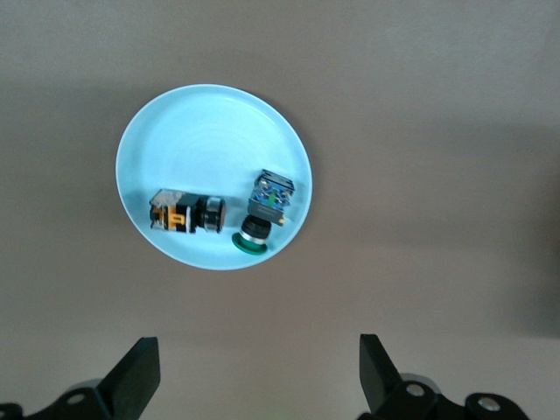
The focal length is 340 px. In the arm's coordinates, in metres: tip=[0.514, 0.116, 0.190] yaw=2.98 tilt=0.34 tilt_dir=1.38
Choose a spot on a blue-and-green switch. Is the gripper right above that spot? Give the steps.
Blue-and-green switch: pixel (265, 210)
Going straight down, the gripper lands at: (272, 204)
Gap right in the image ≈ -0.007 m
Gap up in the image ≈ -0.005 m
Image right, in the arm's axes = (cos(yaw), sin(yaw)) = (cos(2.98), sin(2.98)) = (-0.987, 0.161)
Image up, in the arm's axes = (-sin(yaw), cos(yaw)) = (-0.161, -0.987)
Move = gap right × image right + gap up × image up = -0.007 × (-0.987, 0.161) + (-0.005) × (-0.161, -0.987) = (0.008, 0.004) m
New position = tip + move = (0.514, 0.116) + (0.008, 0.004) = (0.522, 0.120) m
Distance to move = √(0.008² + 0.004²) = 0.009 m
Lined up (within 0.02 m)? 0.009 < 0.02, so yes
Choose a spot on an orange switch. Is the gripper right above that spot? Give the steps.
Orange switch: pixel (185, 213)
Going straight down, the gripper lands at: (272, 204)
Gap right in the image ≈ -0.080 m
Gap up in the image ≈ -0.005 m
Image right, in the arm's axes = (cos(yaw), sin(yaw)) = (cos(2.98), sin(2.98)) = (-0.987, 0.161)
Image up, in the arm's axes = (-sin(yaw), cos(yaw)) = (-0.161, -0.987)
Move = gap right × image right + gap up × image up = -0.080 × (-0.987, 0.161) + (-0.005) × (-0.161, -0.987) = (0.080, -0.008) m
New position = tip + move = (0.514, 0.116) + (0.080, -0.008) = (0.594, 0.108) m
Distance to move = √(0.080² + (-0.008)²) = 0.080 m
Lined up (within 0.02 m)? 0.080 ≥ 0.02, so no
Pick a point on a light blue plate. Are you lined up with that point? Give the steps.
Light blue plate: pixel (202, 141)
Going straight down, the gripper lands at: (272, 204)
Gap right in the image ≈ -0.066 m
Gap up in the image ≈ 0.054 m
Image right, in the arm's axes = (cos(yaw), sin(yaw)) = (cos(2.98), sin(2.98)) = (-0.987, 0.161)
Image up, in the arm's axes = (-sin(yaw), cos(yaw)) = (-0.161, -0.987)
Move = gap right × image right + gap up × image up = -0.066 × (-0.987, 0.161) + 0.054 × (-0.161, -0.987) = (0.056, -0.064) m
New position = tip + move = (0.514, 0.116) + (0.056, -0.064) = (0.570, 0.052) m
Distance to move = √(0.056² + (-0.064)²) = 0.085 m
Lined up (within 0.02 m)? 0.085 ≥ 0.02, so no
